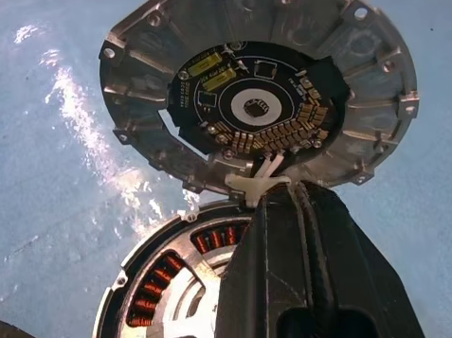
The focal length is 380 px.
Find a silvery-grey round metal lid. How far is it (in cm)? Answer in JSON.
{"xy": [192, 65], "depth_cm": 10.6}
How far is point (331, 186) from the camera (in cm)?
14.0
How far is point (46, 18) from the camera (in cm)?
33.1
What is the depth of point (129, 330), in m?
0.13
